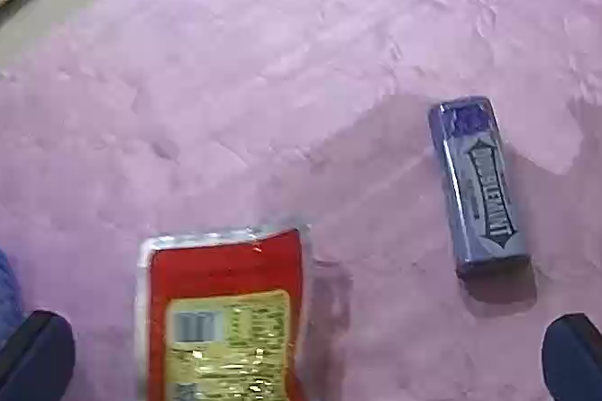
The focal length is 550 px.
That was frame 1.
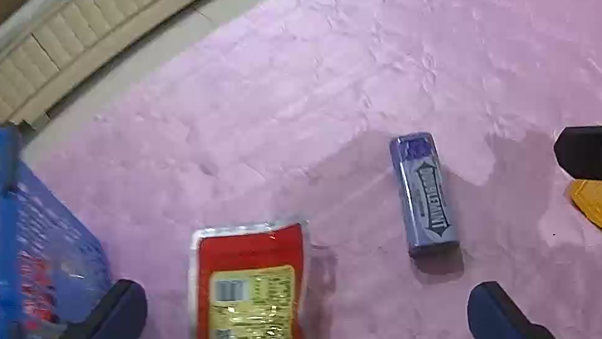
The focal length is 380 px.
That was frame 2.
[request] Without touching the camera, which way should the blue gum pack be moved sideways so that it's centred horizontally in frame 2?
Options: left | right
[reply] left
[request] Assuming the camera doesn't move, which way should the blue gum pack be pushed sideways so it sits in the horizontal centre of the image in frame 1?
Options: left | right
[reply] left
